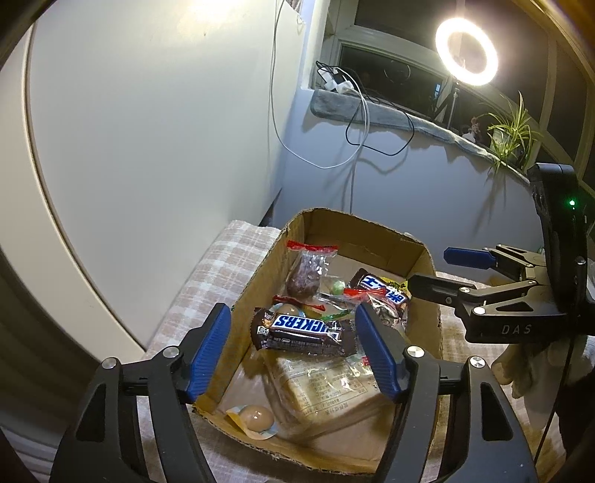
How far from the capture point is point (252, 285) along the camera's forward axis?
18.7cm

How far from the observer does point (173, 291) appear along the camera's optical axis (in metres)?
0.233

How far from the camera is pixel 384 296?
23.0cm

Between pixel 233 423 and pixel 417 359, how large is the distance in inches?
5.48

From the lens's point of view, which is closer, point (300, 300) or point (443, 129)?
point (300, 300)

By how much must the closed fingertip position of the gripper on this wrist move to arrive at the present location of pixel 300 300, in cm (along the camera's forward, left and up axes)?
(9.7, -0.8, -2.0)

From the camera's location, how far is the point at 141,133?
0.126 m

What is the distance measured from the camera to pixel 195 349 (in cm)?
7.5

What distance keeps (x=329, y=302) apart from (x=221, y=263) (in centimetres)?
13.7

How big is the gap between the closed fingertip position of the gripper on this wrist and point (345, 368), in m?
0.079

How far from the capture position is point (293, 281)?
0.227m

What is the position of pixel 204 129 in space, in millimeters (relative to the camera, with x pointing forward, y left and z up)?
(210, 95, 127)

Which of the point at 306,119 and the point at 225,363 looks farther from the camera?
the point at 306,119

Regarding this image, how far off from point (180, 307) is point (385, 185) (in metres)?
0.631

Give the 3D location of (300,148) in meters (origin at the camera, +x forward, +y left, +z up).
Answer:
(0.632, -0.020, 0.290)

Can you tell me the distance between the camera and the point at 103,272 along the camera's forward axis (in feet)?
0.402

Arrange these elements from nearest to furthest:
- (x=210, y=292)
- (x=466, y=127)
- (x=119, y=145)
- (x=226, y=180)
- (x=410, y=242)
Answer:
1. (x=119, y=145)
2. (x=210, y=292)
3. (x=410, y=242)
4. (x=226, y=180)
5. (x=466, y=127)

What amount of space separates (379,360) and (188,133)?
0.231 m

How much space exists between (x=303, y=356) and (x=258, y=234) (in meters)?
0.200

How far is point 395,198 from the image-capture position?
0.656 m

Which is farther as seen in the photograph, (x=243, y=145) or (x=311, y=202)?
(x=311, y=202)

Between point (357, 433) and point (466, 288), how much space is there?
0.479 feet

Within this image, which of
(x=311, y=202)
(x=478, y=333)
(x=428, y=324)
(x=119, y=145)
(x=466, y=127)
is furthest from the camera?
(x=466, y=127)

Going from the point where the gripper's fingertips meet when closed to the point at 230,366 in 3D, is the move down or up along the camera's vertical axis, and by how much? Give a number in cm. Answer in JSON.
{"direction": "down", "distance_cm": 6.2}

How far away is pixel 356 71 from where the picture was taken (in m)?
0.994

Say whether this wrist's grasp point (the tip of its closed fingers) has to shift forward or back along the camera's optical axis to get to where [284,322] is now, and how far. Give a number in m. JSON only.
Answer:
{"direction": "forward", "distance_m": 0.035}

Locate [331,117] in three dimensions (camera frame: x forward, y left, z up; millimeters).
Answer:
(548, -105, 353)
